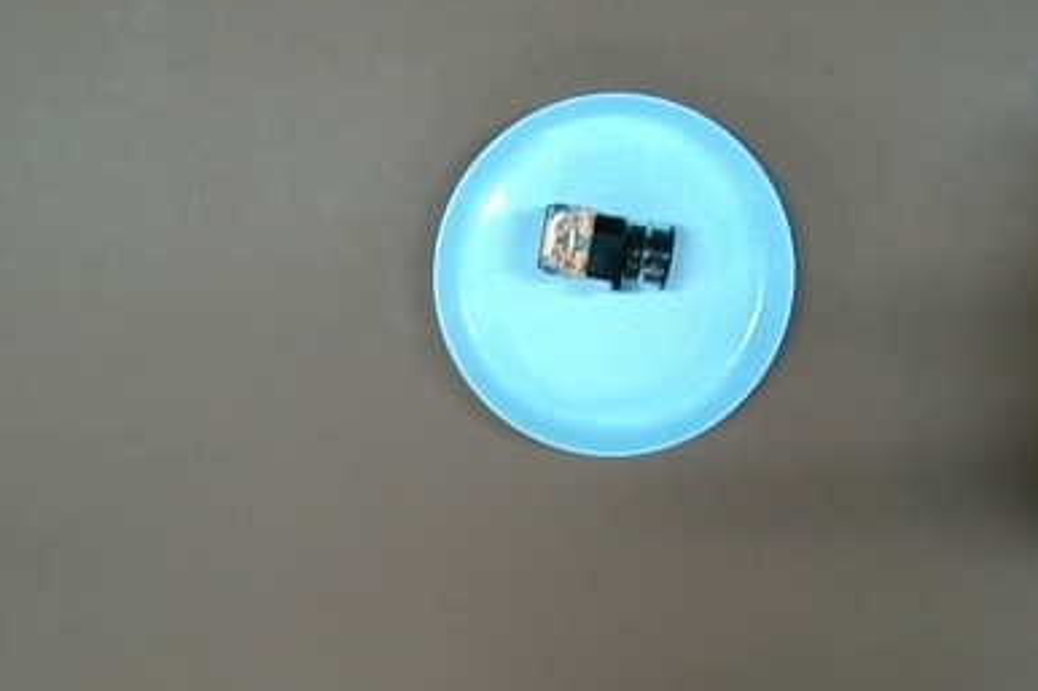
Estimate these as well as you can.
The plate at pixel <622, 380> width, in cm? 18.7 cm
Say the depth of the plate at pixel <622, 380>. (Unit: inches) 22.0 in
